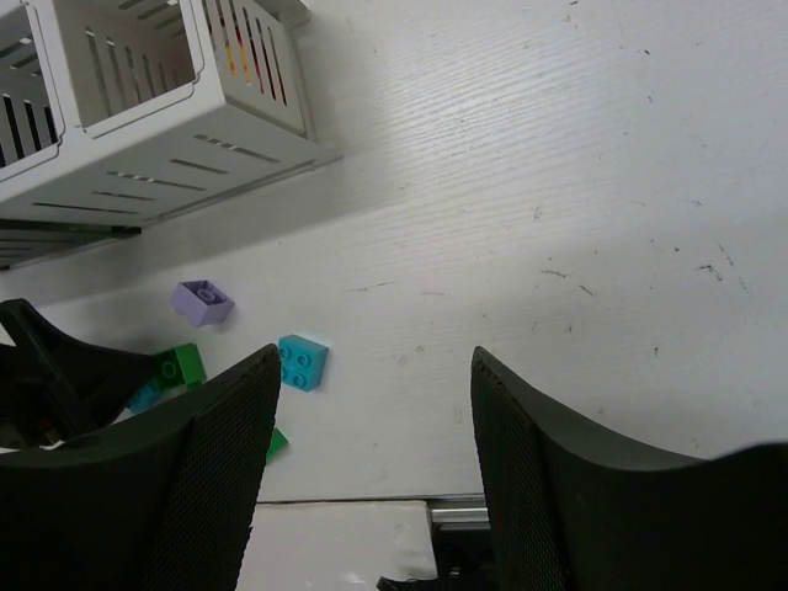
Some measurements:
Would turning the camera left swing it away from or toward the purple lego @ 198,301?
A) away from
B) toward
B)
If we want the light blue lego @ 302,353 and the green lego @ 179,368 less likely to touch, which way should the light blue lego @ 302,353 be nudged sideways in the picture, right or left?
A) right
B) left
A)
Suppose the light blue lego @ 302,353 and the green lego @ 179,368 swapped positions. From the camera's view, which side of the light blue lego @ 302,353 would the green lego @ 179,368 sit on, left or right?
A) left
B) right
B)
